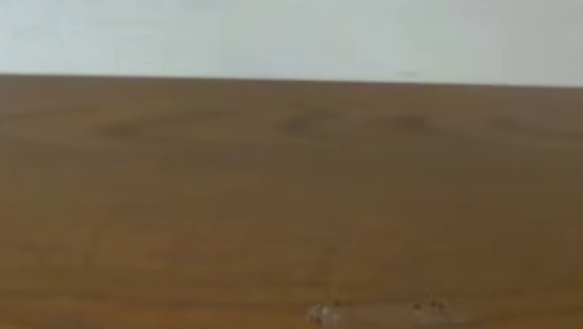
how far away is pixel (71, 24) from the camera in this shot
0.599m
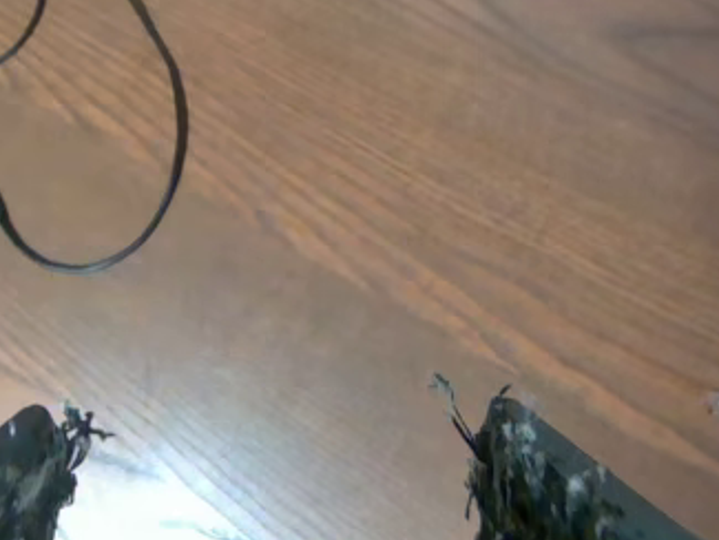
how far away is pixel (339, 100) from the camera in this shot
0.528m
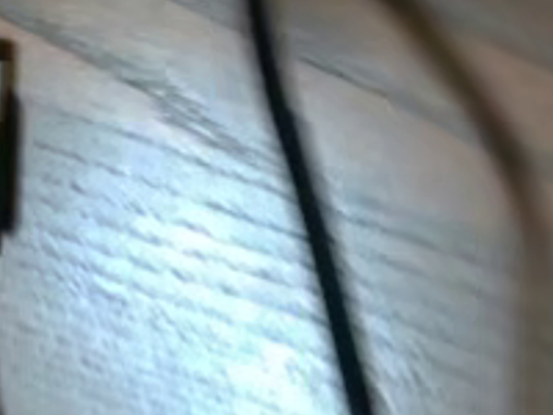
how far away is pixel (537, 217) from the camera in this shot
0.149m
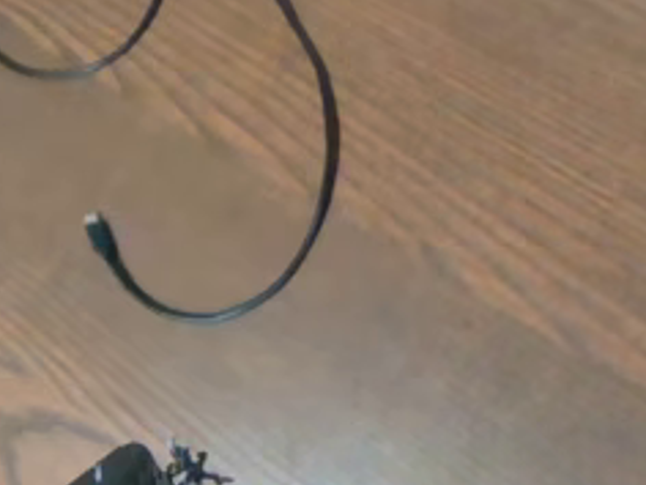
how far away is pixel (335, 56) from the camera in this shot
0.575m
